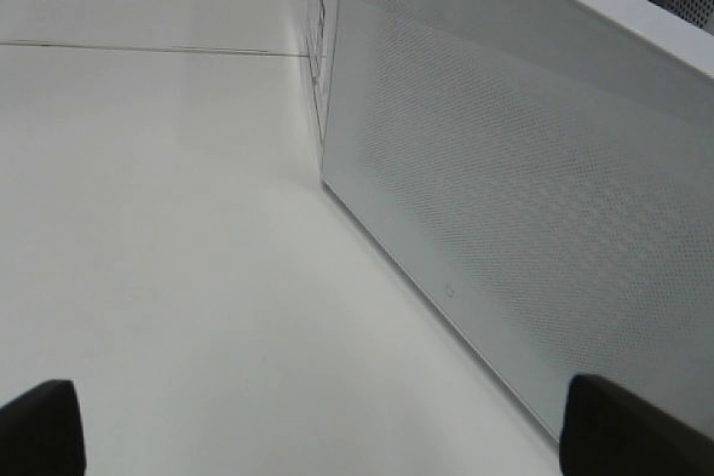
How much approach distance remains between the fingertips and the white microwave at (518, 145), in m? 0.219 m
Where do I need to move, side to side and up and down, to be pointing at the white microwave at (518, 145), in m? 0.107 m right, 0.018 m up
